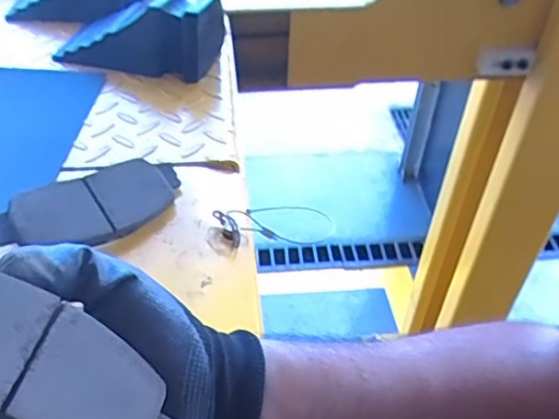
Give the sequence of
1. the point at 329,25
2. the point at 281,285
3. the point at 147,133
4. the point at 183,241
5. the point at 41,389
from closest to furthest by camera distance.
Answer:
the point at 41,389 → the point at 183,241 → the point at 147,133 → the point at 329,25 → the point at 281,285

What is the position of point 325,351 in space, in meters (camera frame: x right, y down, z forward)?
(0.025, 0.078, 0.315)

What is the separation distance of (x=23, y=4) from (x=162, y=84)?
0.864ft

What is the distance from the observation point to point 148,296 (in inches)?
10.65

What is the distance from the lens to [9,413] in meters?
0.217

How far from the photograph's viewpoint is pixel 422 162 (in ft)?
8.295

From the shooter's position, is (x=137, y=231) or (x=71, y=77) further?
(x=71, y=77)

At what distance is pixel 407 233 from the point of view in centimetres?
235.7

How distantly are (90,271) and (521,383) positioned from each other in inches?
9.30

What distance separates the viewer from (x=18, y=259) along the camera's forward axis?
0.806 feet

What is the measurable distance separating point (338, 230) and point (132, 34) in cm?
185.1

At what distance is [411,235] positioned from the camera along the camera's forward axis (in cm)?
234.9

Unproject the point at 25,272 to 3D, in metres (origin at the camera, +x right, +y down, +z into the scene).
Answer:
(-0.110, 0.027, 0.245)

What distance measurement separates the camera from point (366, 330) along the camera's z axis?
1890 millimetres

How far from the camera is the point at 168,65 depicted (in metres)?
0.601

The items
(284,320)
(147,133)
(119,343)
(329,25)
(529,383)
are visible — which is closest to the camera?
(119,343)

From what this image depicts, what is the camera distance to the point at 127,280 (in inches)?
10.59

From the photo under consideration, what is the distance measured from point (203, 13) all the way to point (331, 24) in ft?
1.574

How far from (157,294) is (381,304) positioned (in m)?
1.760

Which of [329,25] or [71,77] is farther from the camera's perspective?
[329,25]

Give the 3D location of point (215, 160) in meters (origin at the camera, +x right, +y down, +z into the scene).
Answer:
(-0.055, -0.042, 0.506)

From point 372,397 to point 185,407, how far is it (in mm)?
102

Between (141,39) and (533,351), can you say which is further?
(141,39)
